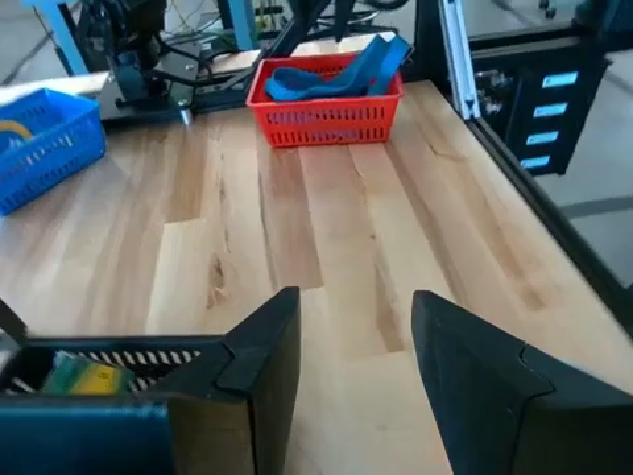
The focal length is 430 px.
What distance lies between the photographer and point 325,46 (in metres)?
0.626

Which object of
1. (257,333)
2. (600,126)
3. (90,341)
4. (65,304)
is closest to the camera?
(257,333)

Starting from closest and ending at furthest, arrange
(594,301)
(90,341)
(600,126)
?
1. (90,341)
2. (594,301)
3. (600,126)

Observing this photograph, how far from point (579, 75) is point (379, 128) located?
0.320m

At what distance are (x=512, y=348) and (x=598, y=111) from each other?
2433 mm

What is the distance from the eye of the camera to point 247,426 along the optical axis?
5.6 cm

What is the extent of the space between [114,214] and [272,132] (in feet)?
0.573

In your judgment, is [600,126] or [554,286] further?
[600,126]

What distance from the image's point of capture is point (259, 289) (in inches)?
12.69

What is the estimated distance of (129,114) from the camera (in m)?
0.511

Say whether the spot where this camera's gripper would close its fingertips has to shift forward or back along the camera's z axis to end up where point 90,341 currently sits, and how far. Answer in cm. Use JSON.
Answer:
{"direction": "forward", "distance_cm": 12.4}

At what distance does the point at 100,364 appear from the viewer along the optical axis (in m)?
0.218

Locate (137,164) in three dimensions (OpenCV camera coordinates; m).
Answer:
(-0.195, -0.080, 0.466)

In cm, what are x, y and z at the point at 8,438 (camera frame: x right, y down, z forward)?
(-2.6, 1.7, 3.5)

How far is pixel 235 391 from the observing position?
0.060 metres

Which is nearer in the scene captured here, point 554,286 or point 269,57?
point 554,286

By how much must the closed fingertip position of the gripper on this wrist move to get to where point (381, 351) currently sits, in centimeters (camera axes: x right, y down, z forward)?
(3.1, 5.4, 16.5)

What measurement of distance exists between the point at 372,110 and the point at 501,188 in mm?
141

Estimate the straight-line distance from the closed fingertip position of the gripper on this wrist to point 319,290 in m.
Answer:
0.207

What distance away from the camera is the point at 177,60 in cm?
58.0

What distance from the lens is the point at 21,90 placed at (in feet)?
2.121

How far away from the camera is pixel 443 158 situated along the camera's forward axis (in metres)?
0.419

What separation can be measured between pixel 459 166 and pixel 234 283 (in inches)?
9.39

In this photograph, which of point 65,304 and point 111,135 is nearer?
point 65,304

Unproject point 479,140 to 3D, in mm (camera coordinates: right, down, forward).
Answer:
(168, -100, 440)

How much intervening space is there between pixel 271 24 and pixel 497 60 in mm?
2802

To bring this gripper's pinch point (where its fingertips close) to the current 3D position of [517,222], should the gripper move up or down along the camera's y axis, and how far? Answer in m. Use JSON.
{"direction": "up", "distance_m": 0.032}
